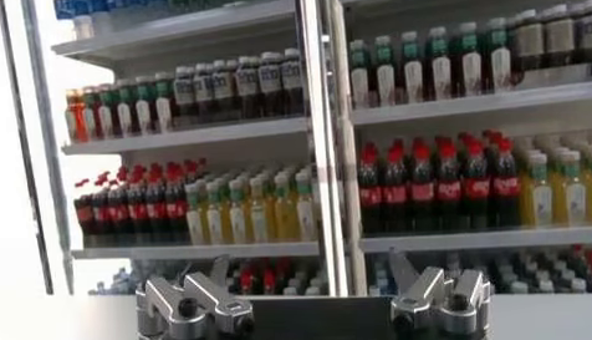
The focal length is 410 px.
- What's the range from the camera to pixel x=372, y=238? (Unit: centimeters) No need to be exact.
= 113
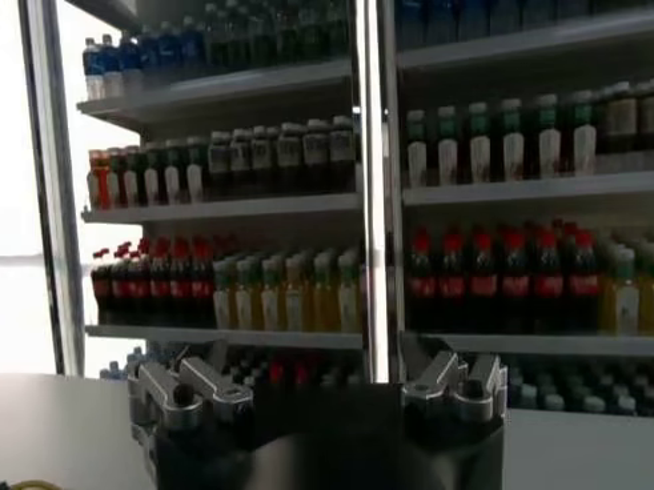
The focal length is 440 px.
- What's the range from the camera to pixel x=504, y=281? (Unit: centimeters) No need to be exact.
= 105
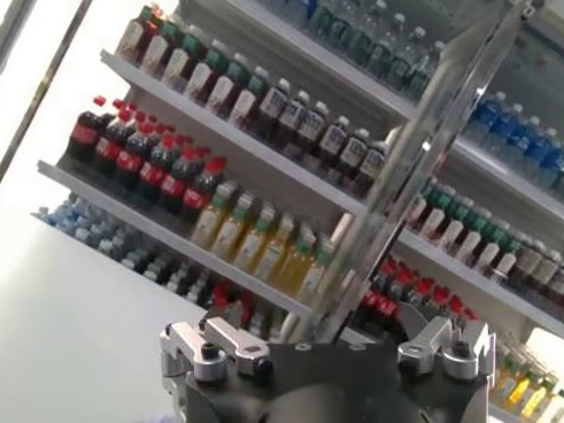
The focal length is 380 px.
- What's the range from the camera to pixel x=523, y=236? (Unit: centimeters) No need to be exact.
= 122
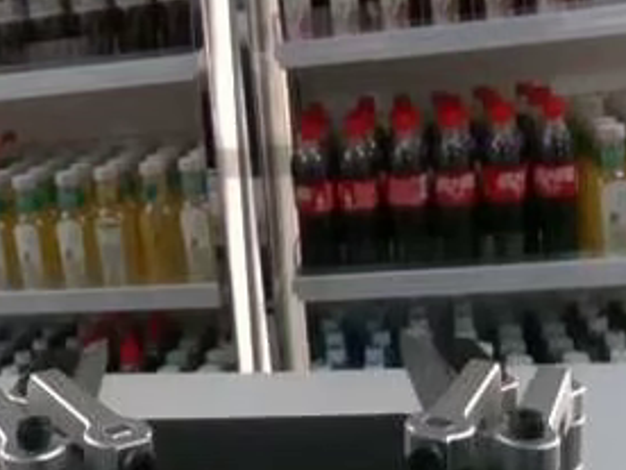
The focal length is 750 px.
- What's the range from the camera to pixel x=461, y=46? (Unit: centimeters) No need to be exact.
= 110
